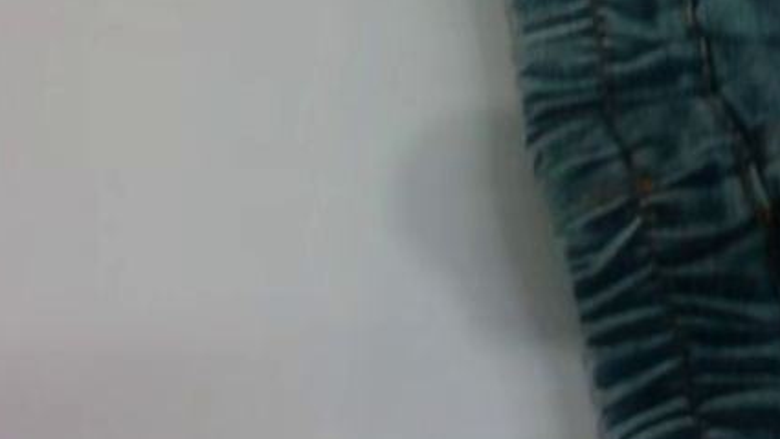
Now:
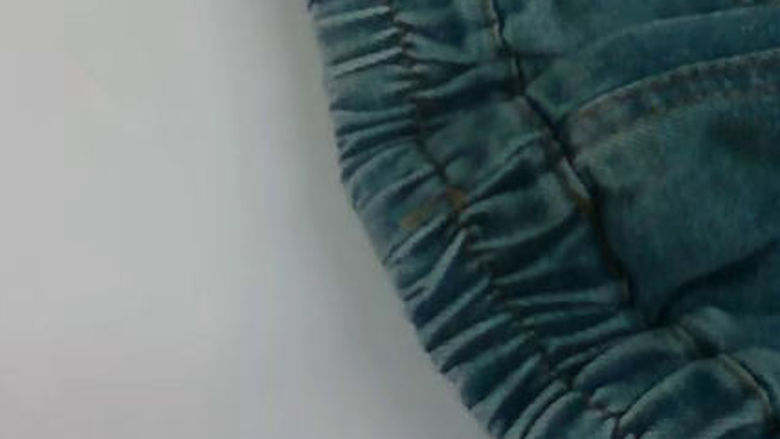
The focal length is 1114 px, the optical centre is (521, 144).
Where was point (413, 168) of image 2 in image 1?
[600, 145]
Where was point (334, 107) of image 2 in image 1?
[523, 74]
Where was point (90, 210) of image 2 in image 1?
[272, 145]
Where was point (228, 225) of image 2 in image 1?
[407, 174]
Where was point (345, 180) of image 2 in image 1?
[530, 145]
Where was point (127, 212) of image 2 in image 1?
[308, 151]
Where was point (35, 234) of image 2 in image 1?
[216, 163]
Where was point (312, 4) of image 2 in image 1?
out of view
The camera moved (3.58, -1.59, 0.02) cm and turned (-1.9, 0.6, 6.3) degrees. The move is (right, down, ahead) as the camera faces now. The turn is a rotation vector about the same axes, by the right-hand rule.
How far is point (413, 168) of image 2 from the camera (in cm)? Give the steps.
Same point in image 1: (600, 145)
Lens distortion: small
With the camera's turn undone = (600, 145) rotated by (1.9, -0.6, -6.3) degrees = (586, 100)
Disparity in x = 586 - 413 = 173 px
Pixels from centre = 586 - 521 = 65 px
Depth = (focal length × move right - pixels from centre × move ahead) / disparity = (1114 × 3.58 - 65 × 0.02) / 173 = (3988.12 - 1.3) / 173 = 3986.82 / 173 = 23.0 cm
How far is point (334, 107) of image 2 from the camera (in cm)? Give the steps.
Same point in image 1: (523, 74)
Lens distortion: small
With the camera's turn undone = (523, 74) rotated by (1.9, -0.6, -6.3) degrees = (502, 38)
Disparity in x = 502 - 334 = 168 px
Pixels from centre = 502 - 521 = -19 px
Depth = (focal length × move right - pixels from centre × move ahead) / disparity = (1114 × 3.58 - (-19) × 0.02) / 168 = (3988.12 - (-0.38)) / 168 = 3988.5 / 168 = 23.7 cm
